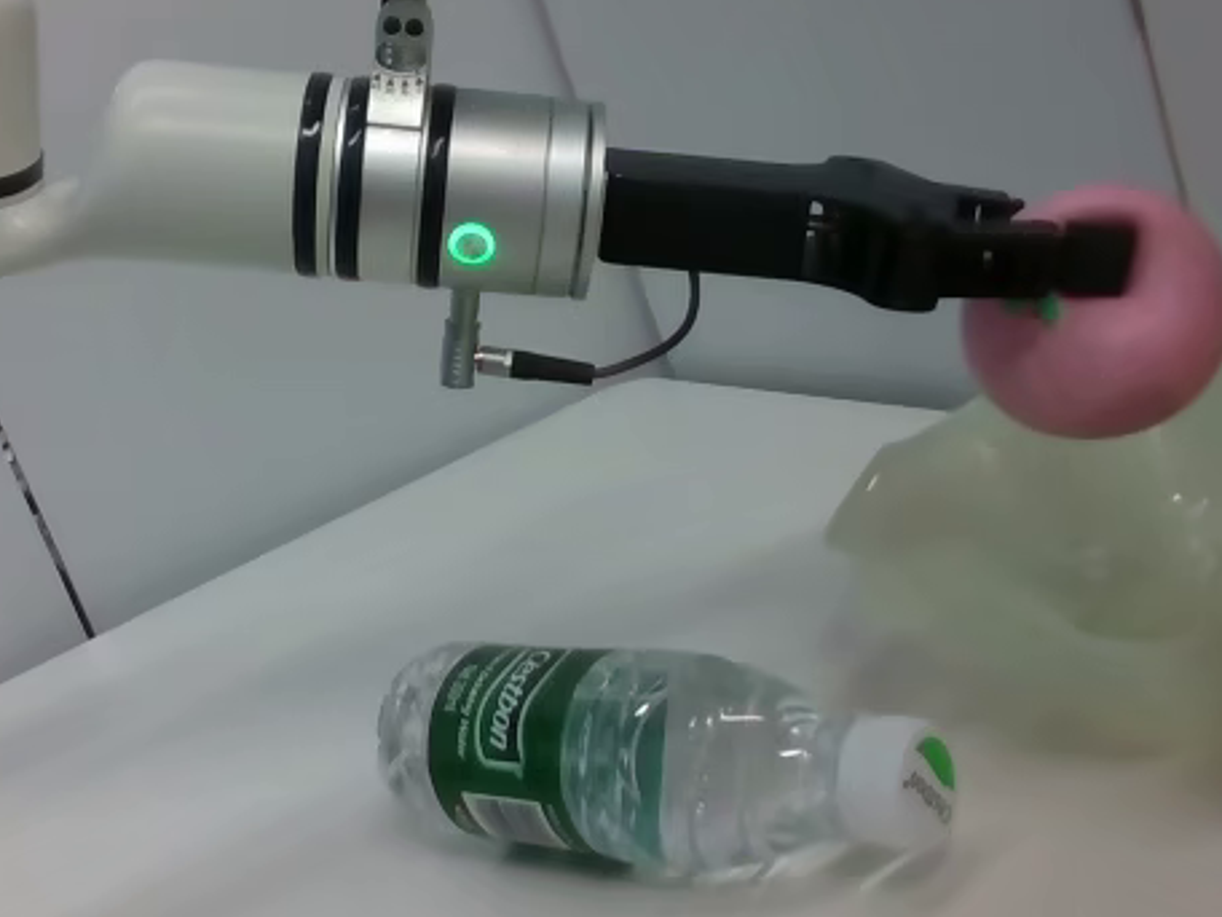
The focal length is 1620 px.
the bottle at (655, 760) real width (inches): 2.3
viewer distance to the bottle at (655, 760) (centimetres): 43.8
